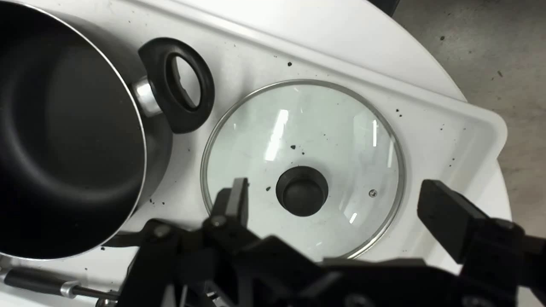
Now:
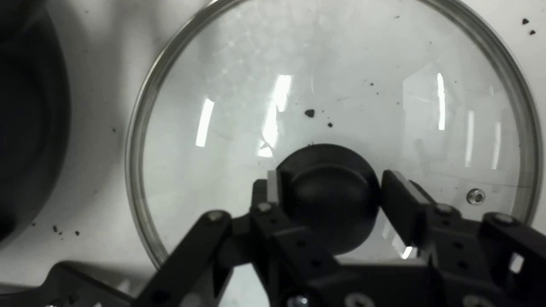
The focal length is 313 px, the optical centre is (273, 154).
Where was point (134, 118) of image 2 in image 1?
[202, 146]
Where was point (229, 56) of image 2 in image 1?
[253, 116]
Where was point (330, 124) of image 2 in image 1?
[303, 153]
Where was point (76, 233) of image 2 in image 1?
[163, 203]
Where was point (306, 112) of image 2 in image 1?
[291, 146]
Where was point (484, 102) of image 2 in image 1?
[379, 146]
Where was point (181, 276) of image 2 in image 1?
on the gripper
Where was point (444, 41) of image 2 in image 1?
[360, 116]
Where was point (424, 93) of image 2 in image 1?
[350, 140]
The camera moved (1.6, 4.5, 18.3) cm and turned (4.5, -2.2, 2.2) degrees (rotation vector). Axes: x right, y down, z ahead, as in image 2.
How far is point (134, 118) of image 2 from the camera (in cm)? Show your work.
Match in image 1: (202, 146)
Lens distortion: small
With the camera's turn undone = (202, 146) rotated by (-4.5, 2.2, -2.2) degrees = (215, 173)
Parallax in x = 215 - 134 = 81 px
Pixels from centre = 215 - 273 = -58 px
Depth = (focal length * move right - pixels from centre * move ahead) / parallax = (313 * 1.6 - (-58) * 18.3) / 81 = (500.8 - (-1061.4)) / 81 = 1562.2 / 81 = 19.3 cm
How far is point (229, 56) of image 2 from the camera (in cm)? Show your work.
Match in image 1: (253, 116)
Lens distortion: small
With the camera's turn undone = (253, 116) rotated by (-4.5, 2.2, -2.2) degrees = (264, 141)
Parallax in y = 141 - 56 = 85 px
Pixels from centre = 141 - 154 = -13 px
Depth = (focal length * move down - pixels from centre * move ahead) / parallax = (313 * 4.5 - (-13) * 18.3) / 85 = (1408.5 - (-237.9)) / 85 = 1646.4 / 85 = 19.4 cm
